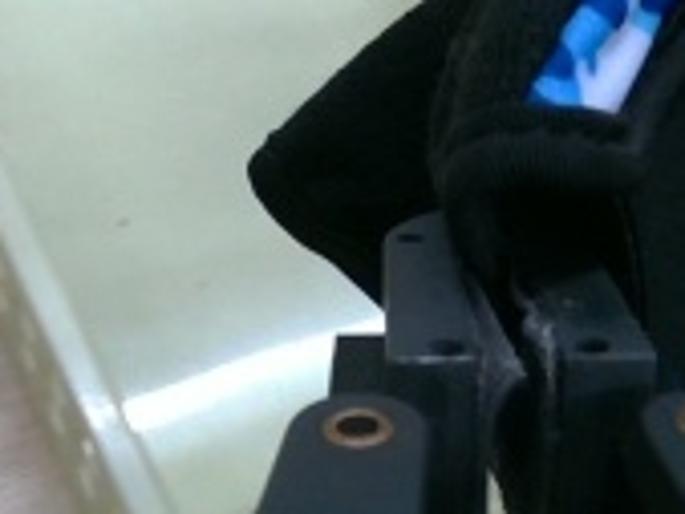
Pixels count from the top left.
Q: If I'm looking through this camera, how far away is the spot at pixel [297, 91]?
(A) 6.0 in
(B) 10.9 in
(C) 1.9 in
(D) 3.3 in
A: B
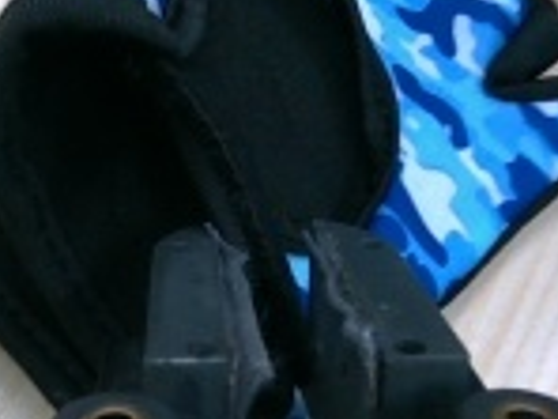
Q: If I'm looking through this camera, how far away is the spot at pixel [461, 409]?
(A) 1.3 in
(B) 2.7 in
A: B
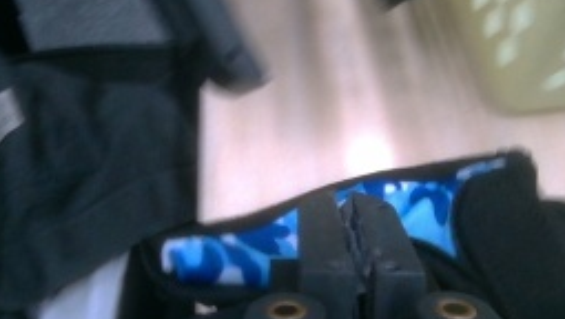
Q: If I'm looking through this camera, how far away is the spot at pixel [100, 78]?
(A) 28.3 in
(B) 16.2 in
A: B
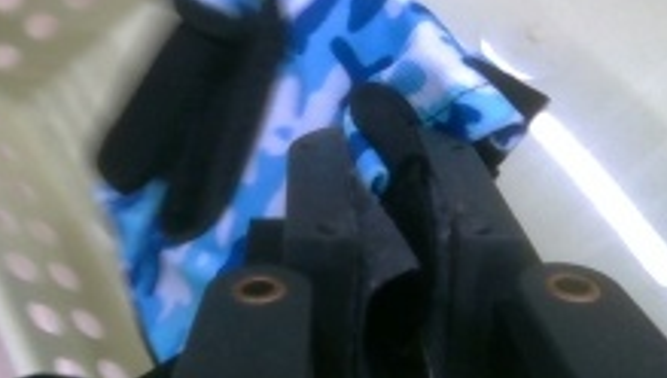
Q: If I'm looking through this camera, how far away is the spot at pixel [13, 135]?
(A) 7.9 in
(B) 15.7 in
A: A
